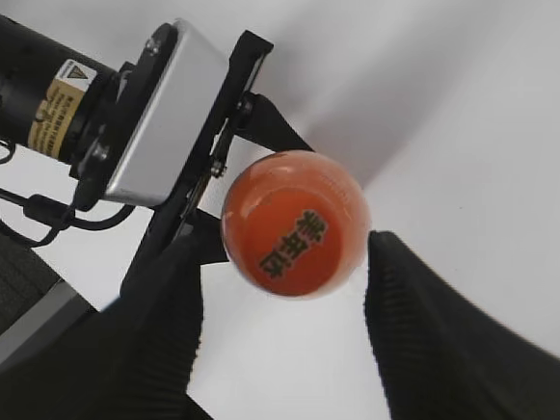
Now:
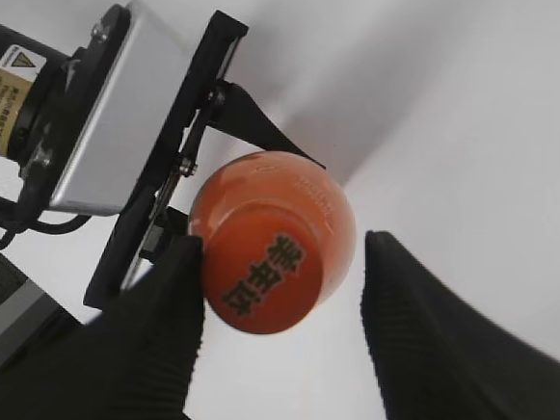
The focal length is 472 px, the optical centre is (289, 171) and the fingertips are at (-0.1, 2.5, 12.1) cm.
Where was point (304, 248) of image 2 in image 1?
[327, 222]
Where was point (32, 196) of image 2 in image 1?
[90, 185]
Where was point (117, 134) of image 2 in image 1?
[164, 133]
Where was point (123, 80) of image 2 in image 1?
[171, 87]
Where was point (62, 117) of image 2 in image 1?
[116, 118]
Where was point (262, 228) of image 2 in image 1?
[291, 206]
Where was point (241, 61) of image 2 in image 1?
[266, 75]
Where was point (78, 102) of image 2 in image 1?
[132, 105]
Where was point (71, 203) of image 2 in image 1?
[124, 192]
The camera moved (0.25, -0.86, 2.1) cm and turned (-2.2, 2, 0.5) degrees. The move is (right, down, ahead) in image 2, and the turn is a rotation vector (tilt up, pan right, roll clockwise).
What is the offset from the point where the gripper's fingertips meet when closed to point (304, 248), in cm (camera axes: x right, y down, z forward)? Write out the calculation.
Same point in image 1: (327, 222)
Lens distortion: small
Corrected for the turn = (327, 222) rotated by (2.2, -2, -0.5) degrees = (311, 203)
Disparity in y = 203 − 248 = -45 px
Pixels from centre = 203 − 171 = 32 px
Depth = (focal length × move down − pixels from centre × move ahead) ÷ disparity = (472 × (-0.86) − 32 × 2.1) ÷ (-45) = (-405.92 − 67.2) ÷ (-45) = -473.12 ÷ (-45) = 10.5 cm
Right of the camera = (x − centre x) × depth ÷ focal length = (304 − 289) × 10.5 ÷ 472 = 0.3 cm
Down from the camera = (y − centre y) × depth ÷ focal length = (248 − 171) × 10.5 ÷ 472 = 1.7 cm
Offset = (right, down, depth) − fingertips = (0.3, 1.7, 10.5) − (-0.1, 2.5, 12.1) = (0.4, -0.8, -1.6) cm
Would the fingertips close on that exact spot? maybe
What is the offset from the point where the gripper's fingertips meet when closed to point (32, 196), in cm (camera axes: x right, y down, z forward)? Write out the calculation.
Same point in image 1: (90, 185)
Lens distortion: small
Corrected for the turn = (90, 185) rotated by (2.2, -2, -0.5) degrees = (70, 169)
Disparity in x = 70 − 32 = 38 px
Pixels from centre = 70 − 289 = -219 px
Depth = (focal length × move right − pixels from centre × move ahead) ÷ disparity = (472 × 0.25 − (-219) × 2.1) ÷ 38 = (118 − (-459.9)) ÷ 38 = 577.9 ÷ 38 = 15.2 cm
Right of the camera = (x − centre x) × depth ÷ focal length = (32 − 289) × 15.2 ÷ 472 = -8.3 cm
Down from the camera = (y − centre y) × depth ÷ focal length = (196 − 171) × 15.2 ÷ 472 = 0.8 cm
Offset = (right, down, depth) − fingertips = (-8.3, 0.8, 15.2) − (-0.1, 2.5, 12.1) = (-8.2, -1.7, 3.1) cm
Would the fingertips close on that exact spot? no
